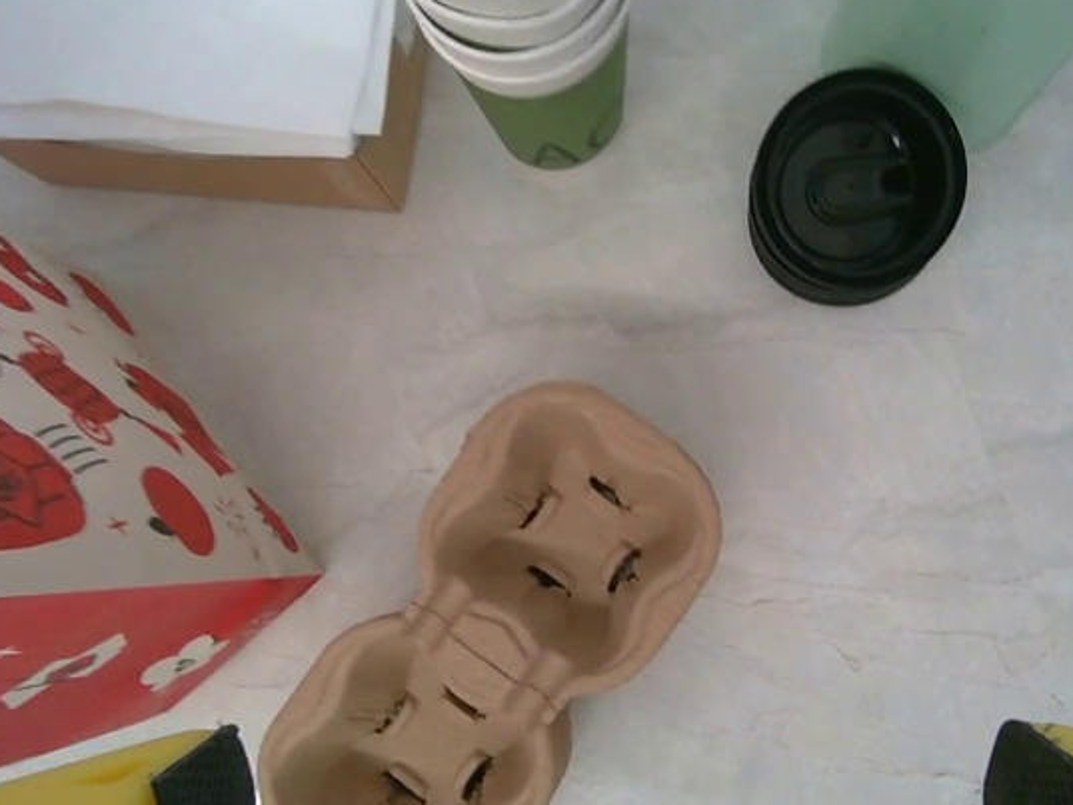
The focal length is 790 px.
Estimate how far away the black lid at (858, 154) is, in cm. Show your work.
Actual size ~ 9.4 cm
Opposite edges: (858, 70), (858, 302)
Apparent size = 302 - 70 = 232 px
Depth = focal length * actual size / apparent size = 790 * 9.4 / 232 = 32.0 cm
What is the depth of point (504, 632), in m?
0.295
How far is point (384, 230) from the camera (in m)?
0.407
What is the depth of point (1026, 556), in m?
0.367
